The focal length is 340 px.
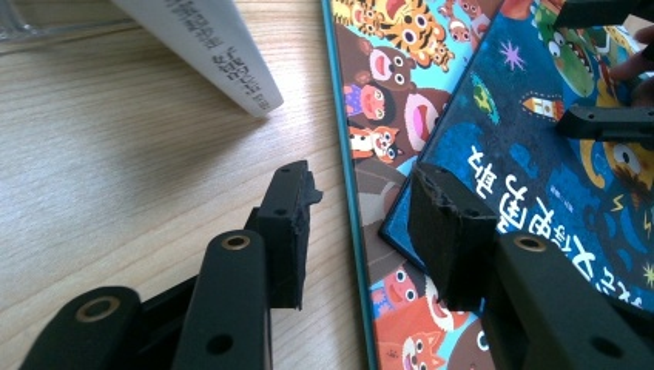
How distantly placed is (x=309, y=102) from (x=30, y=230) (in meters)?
0.120

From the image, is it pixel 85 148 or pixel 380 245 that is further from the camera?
pixel 380 245

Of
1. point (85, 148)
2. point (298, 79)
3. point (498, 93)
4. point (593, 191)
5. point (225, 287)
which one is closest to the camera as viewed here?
point (225, 287)

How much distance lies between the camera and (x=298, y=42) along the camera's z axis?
0.170 metres

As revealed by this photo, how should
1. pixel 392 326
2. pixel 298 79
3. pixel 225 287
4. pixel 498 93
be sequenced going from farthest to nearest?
pixel 498 93, pixel 298 79, pixel 392 326, pixel 225 287

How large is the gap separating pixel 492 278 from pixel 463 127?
115 mm

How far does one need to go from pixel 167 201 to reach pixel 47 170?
0.131ft

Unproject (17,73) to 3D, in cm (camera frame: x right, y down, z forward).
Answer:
(-10.9, -3.9, 11.7)

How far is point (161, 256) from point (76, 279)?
27 millimetres

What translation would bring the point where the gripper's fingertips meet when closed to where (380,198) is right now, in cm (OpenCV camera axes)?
(1.4, 0.4, 4.1)

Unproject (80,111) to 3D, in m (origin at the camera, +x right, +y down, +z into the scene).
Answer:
(-0.091, -0.027, 0.123)

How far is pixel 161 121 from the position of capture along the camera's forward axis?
0.135 meters

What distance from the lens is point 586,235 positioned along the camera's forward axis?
0.203 metres

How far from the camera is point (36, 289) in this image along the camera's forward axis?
10.9cm

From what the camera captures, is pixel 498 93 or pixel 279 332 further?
pixel 498 93

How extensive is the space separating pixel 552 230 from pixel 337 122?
0.452 feet

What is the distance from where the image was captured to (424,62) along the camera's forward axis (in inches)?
7.12

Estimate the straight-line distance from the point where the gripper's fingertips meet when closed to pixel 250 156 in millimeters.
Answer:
59

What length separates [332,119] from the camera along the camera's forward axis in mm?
170

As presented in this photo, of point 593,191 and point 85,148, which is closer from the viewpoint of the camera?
point 85,148

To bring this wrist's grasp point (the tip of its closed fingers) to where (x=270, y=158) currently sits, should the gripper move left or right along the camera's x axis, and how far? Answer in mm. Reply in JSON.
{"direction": "left", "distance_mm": 35}

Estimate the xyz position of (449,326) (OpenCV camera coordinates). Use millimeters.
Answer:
(57, 66, 155)

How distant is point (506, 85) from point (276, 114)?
138 millimetres

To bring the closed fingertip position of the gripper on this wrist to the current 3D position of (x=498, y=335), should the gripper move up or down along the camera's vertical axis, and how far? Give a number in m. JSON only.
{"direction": "down", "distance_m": 0.029}

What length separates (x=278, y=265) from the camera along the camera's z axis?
0.267 ft

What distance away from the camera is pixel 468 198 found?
0.274 ft

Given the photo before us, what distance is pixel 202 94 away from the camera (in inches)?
5.68
